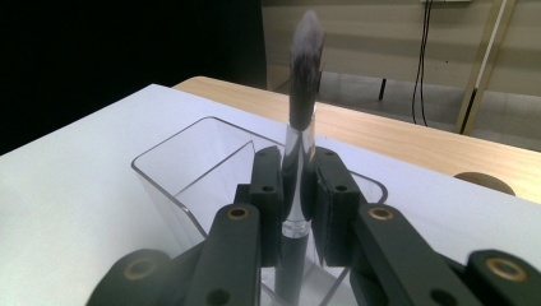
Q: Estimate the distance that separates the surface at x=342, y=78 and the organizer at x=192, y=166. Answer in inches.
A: About 75.9 in apart.
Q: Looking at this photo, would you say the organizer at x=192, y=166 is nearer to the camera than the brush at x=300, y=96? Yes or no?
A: No
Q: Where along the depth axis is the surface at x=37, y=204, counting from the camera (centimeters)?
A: The depth is 30.0 cm.
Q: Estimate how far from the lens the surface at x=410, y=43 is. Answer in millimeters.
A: 1186 mm or so.
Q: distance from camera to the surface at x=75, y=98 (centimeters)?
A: The surface at x=75, y=98 sits about 75.0 cm away.
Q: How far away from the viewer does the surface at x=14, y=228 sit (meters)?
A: That's 0.276 m.
